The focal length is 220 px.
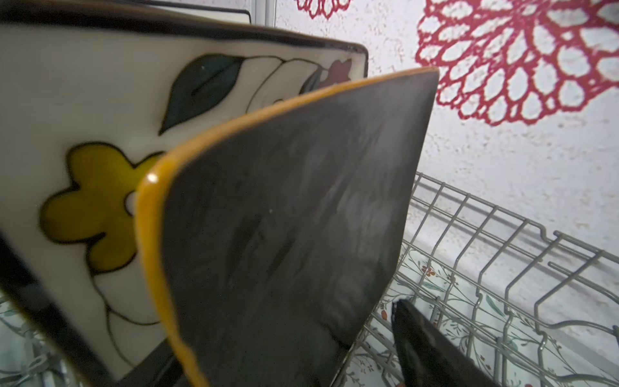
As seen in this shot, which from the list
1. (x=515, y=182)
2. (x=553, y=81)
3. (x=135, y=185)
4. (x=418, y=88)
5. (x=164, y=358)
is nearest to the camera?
(x=164, y=358)

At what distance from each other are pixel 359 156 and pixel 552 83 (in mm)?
277

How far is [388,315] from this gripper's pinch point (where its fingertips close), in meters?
0.182

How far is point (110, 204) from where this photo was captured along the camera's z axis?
0.078m

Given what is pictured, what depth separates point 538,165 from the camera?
0.248 m

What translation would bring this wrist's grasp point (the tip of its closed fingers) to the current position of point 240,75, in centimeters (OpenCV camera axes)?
(-2.9, -9.9, 0.5)

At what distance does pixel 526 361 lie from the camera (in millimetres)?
215

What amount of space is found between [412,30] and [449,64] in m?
0.063

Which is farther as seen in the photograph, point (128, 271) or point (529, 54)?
point (529, 54)

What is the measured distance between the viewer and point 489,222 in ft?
0.931

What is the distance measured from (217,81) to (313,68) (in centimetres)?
6.5

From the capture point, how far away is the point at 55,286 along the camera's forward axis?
7.1 centimetres

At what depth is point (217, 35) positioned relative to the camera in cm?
8.5

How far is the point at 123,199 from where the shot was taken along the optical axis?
3.17 inches

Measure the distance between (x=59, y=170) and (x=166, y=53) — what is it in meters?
0.048

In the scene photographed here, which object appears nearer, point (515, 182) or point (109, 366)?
point (109, 366)

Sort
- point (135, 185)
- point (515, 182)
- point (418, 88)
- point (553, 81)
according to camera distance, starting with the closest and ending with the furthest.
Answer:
point (135, 185) → point (418, 88) → point (553, 81) → point (515, 182)

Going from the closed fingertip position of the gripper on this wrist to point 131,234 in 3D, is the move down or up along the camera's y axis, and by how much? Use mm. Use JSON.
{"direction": "up", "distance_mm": 33}

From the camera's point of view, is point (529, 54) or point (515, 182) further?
point (515, 182)

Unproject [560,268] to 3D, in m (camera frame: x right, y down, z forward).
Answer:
(0.295, 0.087, 0.251)

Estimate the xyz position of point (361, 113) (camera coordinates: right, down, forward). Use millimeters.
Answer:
(21, -27, 83)

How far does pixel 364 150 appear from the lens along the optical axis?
0.313 feet

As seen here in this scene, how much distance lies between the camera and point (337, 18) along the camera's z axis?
339 millimetres

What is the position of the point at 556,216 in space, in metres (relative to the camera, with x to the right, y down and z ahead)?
(0.290, 0.031, 0.251)

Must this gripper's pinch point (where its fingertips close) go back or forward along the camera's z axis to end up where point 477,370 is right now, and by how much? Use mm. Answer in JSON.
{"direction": "back", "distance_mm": 36}

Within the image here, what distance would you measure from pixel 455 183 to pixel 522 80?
0.128m

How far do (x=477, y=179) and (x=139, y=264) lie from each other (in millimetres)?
360
